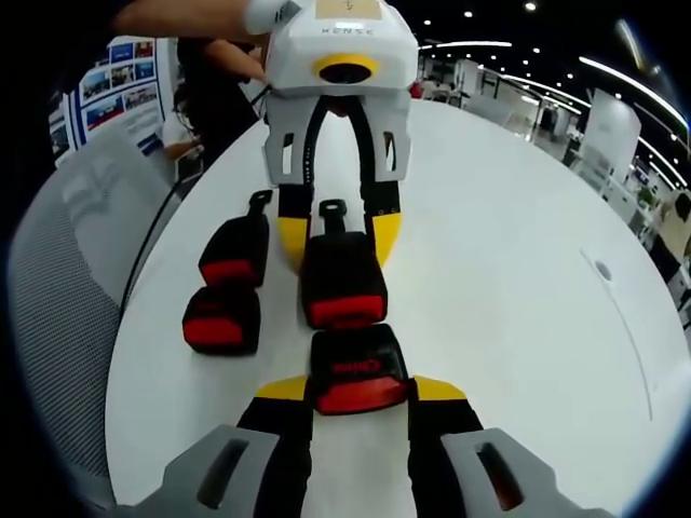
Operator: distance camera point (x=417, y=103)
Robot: 99.5cm
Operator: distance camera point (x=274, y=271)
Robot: 18.5cm
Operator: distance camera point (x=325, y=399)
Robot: 9.7cm
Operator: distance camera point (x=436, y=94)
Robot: 388.7cm
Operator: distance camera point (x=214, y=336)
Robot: 11.9cm
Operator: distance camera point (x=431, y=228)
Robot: 22.4cm
